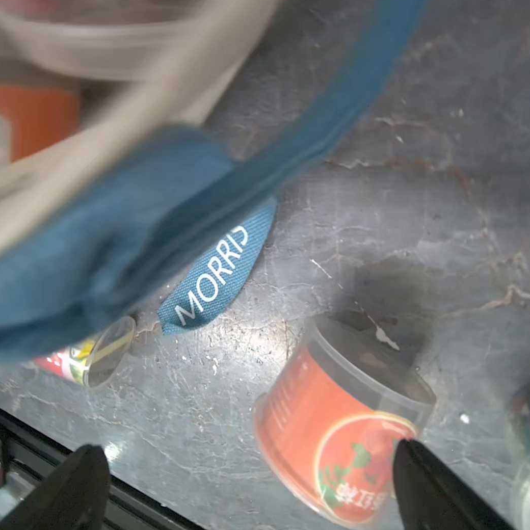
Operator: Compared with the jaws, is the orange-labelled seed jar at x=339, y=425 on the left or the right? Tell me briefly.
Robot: Easy: right.
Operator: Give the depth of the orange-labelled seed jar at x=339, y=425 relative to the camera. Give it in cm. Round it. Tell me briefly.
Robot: Close to 13 centimetres.
